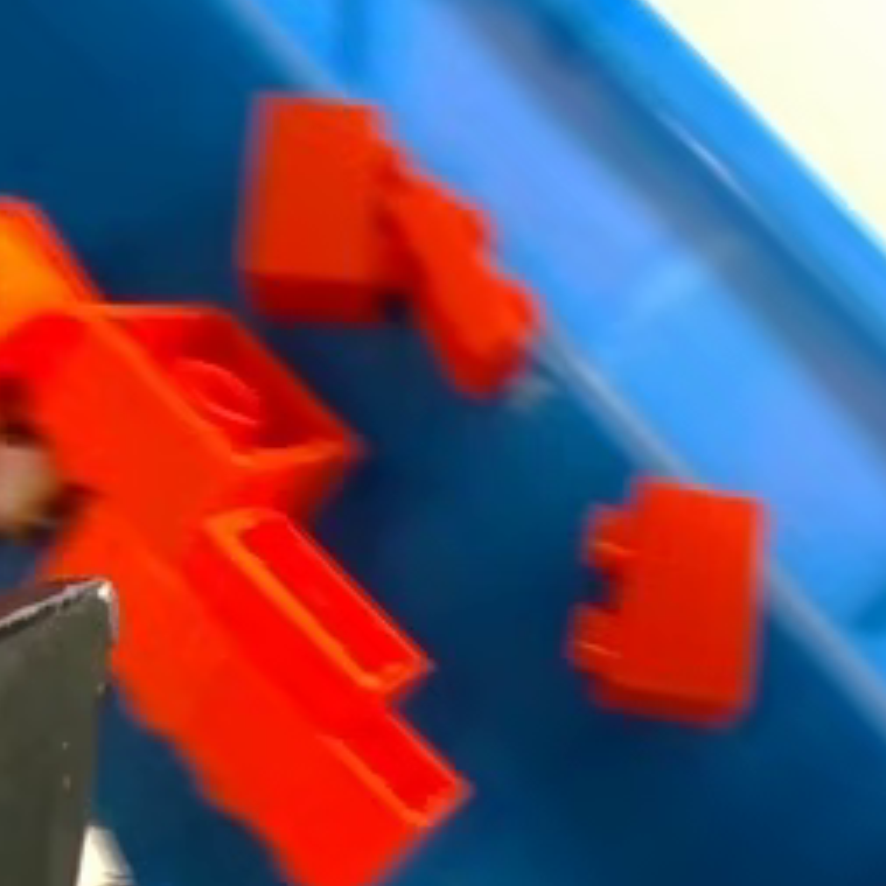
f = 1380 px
How wide must the gripper open to fit around the small orange two-stud plastic brick @ (670, 639), in millimeters? 20 millimetres
What's the physical length of the small orange two-stud plastic brick @ (670, 639), in millimeters? 31 millimetres
